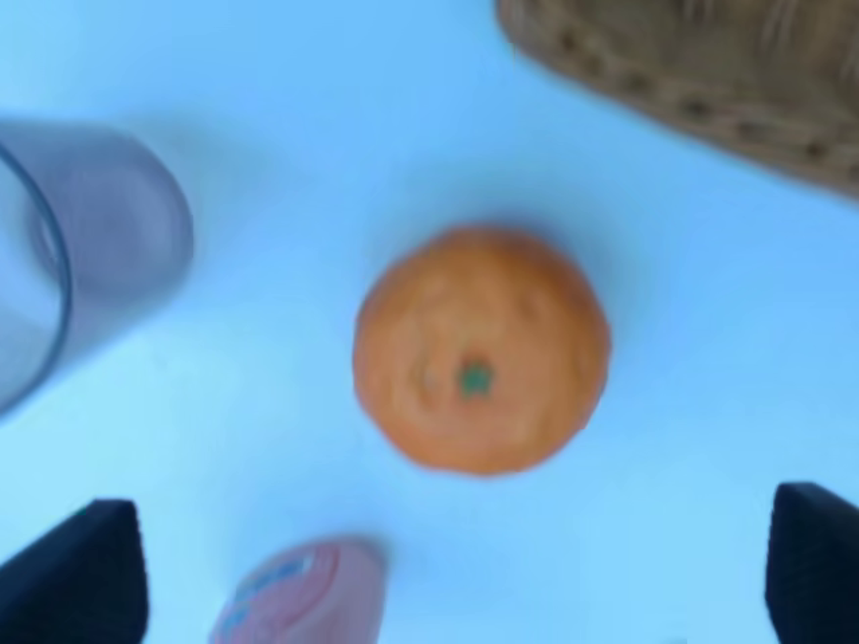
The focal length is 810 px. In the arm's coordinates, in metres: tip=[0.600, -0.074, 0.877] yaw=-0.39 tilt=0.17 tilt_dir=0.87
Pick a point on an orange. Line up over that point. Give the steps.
Orange: at (482, 349)
Going straight down, the gripper lands at: (426, 369)
Error right in the image ≈ 0.014 m
Error up in the image ≈ 0.005 m
Image right, in the arm's axes = (cos(yaw), sin(yaw)) = (cos(-0.39), sin(-0.39)) = (0.925, -0.380)
Image up, in the arm's axes = (-sin(yaw), cos(yaw)) = (0.380, 0.925)
Move = error right × image right + error up × image up = 0.014 × (0.925, -0.380) + 0.005 × (0.380, 0.925) = (0.015, -0.001) m
New position = tip + move = (0.600, -0.074) + (0.015, -0.001) = (0.615, -0.075) m
Length of the move = √(0.015² + (-0.001)²) = 0.015 m
Lined up to begin with (within 0.02 m)? 0.015 < 0.02, so yes
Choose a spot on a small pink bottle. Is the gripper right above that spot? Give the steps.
Small pink bottle: at (302, 591)
Going straight down, the gripper lands at: (426, 369)
Error right in the image ≈ -0.037 m
Error up in the image ≈ -0.078 m
Image right, in the arm's axes = (cos(yaw), sin(yaw)) = (cos(-0.39), sin(-0.39)) = (0.925, -0.380)
Image up, in the arm's axes = (-sin(yaw), cos(yaw)) = (0.380, 0.925)
Move = error right × image right + error up × image up = -0.037 × (0.925, -0.380) + (-0.078) × (0.380, 0.925) = (-0.064, -0.058) m
New position = tip + move = (0.600, -0.074) + (-0.064, -0.058) = (0.536, -0.132) m
Length of the move = √((-0.064)² + (-0.058)²) = 0.086 m
Lined up (within 0.02 m)? 0.086 ≥ 0.02, so no
